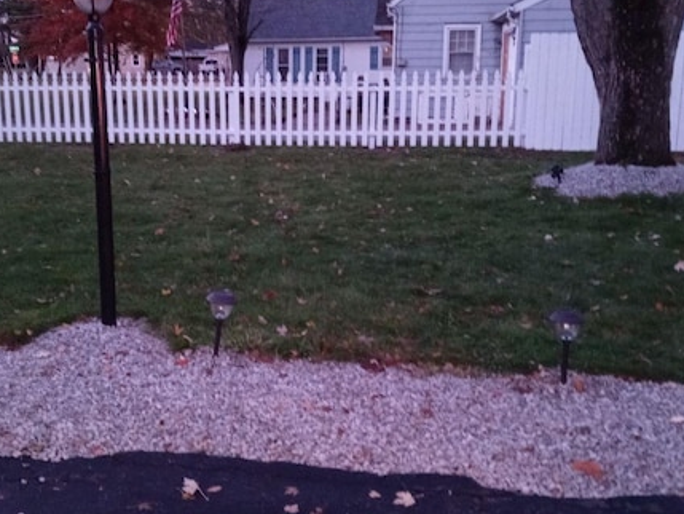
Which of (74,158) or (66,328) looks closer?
(66,328)

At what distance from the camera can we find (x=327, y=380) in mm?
4640

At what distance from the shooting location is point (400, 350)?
5049 mm

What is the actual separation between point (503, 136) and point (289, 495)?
36.3 feet

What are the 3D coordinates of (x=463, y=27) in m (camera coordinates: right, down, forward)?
(2.91, -5.52, 19.74)

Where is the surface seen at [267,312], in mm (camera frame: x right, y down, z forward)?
(-523, 382, 5654)

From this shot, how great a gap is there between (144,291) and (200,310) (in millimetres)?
662

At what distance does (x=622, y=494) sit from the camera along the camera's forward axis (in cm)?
356

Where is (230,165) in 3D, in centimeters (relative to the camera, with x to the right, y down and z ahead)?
(-166, -136, 1195)

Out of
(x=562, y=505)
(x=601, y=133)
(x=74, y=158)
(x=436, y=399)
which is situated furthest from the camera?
(x=74, y=158)

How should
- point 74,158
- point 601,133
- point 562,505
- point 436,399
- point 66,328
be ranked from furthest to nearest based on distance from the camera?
point 74,158
point 601,133
point 66,328
point 436,399
point 562,505

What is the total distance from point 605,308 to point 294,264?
248 cm

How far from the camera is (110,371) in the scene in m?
4.72

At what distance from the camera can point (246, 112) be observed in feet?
45.9

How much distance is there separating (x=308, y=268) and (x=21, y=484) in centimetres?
350

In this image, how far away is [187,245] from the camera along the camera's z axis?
7.40 meters

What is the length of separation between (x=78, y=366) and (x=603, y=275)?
401 cm

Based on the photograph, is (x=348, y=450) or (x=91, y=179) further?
(x=91, y=179)

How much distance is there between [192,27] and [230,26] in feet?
58.2

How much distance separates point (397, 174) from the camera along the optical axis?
433 inches

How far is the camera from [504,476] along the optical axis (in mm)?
3680

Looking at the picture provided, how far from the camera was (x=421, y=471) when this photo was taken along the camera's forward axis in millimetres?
3713

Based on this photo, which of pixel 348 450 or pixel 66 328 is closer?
pixel 348 450
